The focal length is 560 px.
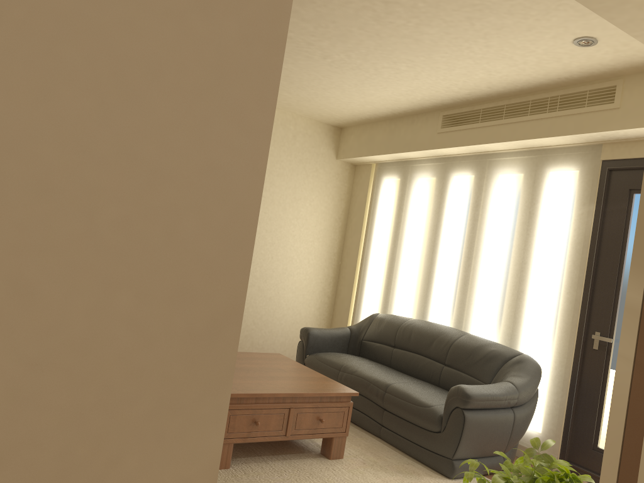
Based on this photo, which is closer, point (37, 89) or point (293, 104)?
point (37, 89)

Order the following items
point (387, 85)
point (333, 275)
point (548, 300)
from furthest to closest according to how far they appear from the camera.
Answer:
point (333, 275) → point (387, 85) → point (548, 300)

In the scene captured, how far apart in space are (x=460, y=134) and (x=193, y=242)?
5012mm

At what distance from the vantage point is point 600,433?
412 centimetres

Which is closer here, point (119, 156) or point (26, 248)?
point (26, 248)

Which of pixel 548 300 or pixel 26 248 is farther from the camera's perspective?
pixel 548 300

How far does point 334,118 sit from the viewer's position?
6.54 meters

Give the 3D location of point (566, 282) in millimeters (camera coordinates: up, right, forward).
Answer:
(-328, 1950, 4439)

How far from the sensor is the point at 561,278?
448 cm

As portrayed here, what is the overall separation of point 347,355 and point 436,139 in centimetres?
231

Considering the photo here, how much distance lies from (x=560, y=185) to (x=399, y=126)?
6.47 ft

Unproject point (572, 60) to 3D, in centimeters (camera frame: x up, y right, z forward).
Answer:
(126, 174, 387)

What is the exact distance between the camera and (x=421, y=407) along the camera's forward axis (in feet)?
13.6

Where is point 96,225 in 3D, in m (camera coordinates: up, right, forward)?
(0.01, -0.21, 0.51)

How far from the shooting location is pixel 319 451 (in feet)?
13.1

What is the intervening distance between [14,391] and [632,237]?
4462mm

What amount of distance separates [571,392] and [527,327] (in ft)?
2.01

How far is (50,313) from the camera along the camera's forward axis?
495 millimetres

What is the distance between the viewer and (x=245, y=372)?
4.01 metres

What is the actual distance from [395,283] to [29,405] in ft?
18.9

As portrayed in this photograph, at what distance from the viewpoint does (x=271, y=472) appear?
138 inches

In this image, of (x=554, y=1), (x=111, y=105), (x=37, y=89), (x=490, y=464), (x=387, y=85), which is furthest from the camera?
(x=387, y=85)

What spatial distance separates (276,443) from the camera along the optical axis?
405 cm
